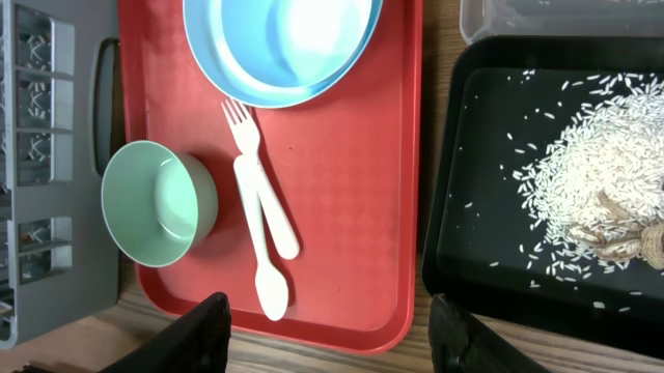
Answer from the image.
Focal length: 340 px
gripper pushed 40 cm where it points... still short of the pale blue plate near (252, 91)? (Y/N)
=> N.
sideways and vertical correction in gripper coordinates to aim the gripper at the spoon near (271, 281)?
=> Shift 5.6 cm left and 14.3 cm down.
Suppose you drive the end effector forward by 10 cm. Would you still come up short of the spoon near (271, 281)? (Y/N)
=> Y.
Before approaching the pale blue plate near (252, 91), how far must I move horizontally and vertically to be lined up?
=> I'd say 7.0 cm left and 2.3 cm up.
